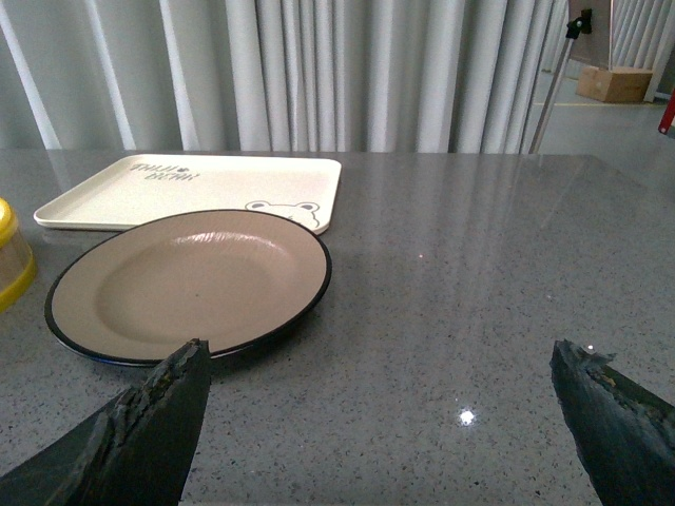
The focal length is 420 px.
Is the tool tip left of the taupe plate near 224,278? no
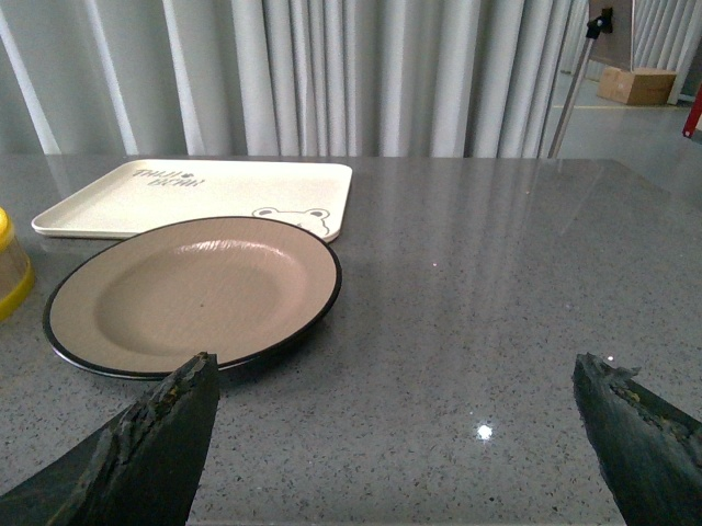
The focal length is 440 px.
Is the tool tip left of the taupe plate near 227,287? no
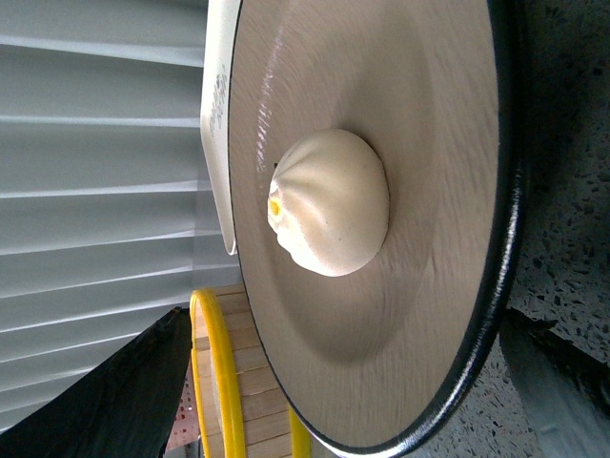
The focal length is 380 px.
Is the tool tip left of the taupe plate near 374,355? yes
